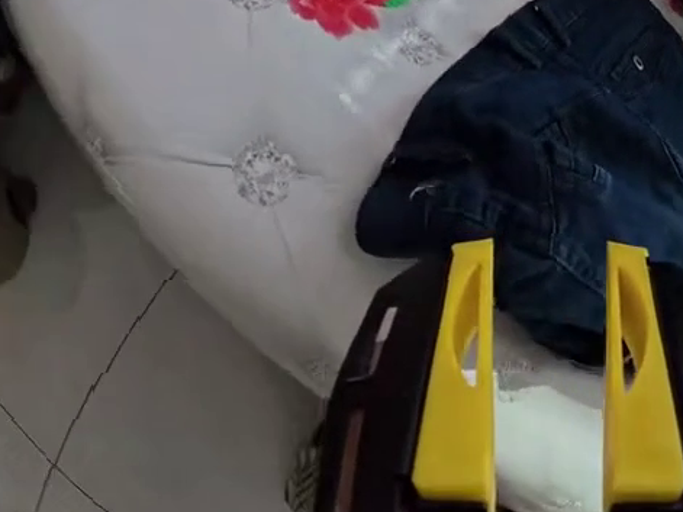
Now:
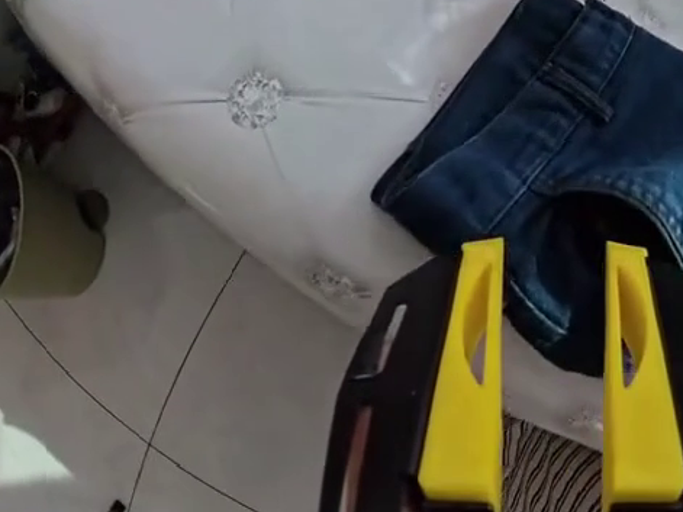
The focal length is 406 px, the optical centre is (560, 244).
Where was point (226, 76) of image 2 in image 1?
[234, 139]
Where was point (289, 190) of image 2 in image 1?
[292, 275]
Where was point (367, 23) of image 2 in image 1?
[381, 108]
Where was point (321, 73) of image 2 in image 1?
[333, 155]
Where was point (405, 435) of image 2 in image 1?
on the gripper
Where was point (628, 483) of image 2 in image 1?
on the gripper
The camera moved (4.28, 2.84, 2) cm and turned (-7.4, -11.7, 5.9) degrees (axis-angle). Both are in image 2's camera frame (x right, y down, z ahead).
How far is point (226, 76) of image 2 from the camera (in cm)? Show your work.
In image 1: (234, 139)
Lens distortion: too large to triangulate
Estimated depth ≈ 15.2 cm
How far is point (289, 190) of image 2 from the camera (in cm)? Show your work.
In image 1: (292, 275)
Lens distortion: too large to triangulate
Estimated depth ≈ 17.0 cm
